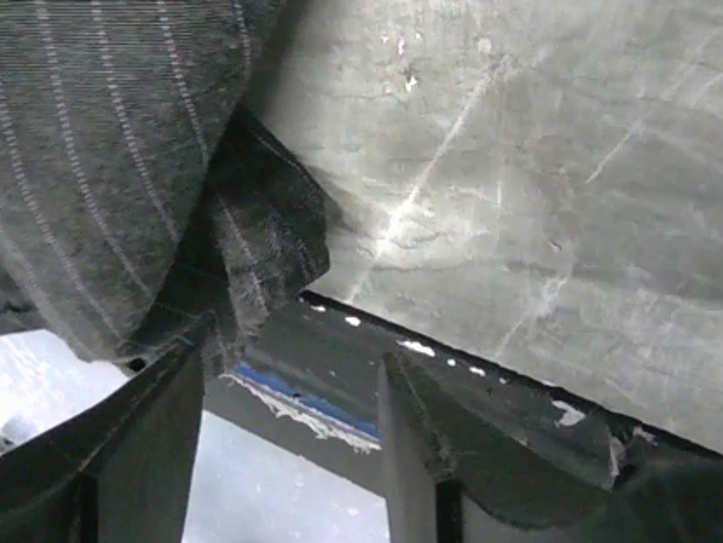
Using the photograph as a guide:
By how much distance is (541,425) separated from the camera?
199 mm

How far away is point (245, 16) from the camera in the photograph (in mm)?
119

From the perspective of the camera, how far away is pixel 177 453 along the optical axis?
0.118 m

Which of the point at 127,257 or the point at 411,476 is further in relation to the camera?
the point at 127,257

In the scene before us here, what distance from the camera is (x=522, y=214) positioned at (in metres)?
0.144

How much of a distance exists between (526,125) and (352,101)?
34 millimetres

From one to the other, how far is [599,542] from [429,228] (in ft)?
0.403

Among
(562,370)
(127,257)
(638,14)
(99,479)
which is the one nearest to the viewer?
(99,479)

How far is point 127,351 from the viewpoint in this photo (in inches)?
7.16

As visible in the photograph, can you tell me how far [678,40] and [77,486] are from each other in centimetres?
9.4

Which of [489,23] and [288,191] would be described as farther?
[288,191]

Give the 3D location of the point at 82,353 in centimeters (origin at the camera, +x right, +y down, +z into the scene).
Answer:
(-7.0, 2.0, 18.5)

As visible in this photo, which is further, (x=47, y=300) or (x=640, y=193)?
(x=47, y=300)

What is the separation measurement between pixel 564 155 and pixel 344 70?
0.042 meters

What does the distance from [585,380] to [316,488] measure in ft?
0.606

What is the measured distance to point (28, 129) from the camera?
130 mm

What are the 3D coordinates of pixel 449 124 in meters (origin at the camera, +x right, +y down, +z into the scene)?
(0.016, -0.027, 0.136)

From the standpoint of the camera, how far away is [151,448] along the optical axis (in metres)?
0.101

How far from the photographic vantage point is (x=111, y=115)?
12.8cm

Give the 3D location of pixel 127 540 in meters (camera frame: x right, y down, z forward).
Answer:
(-0.027, 0.031, 0.086)

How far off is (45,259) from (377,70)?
0.077 m

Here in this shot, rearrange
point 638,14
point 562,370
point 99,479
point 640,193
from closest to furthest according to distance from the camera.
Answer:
point 99,479, point 638,14, point 640,193, point 562,370

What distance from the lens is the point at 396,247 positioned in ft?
0.565
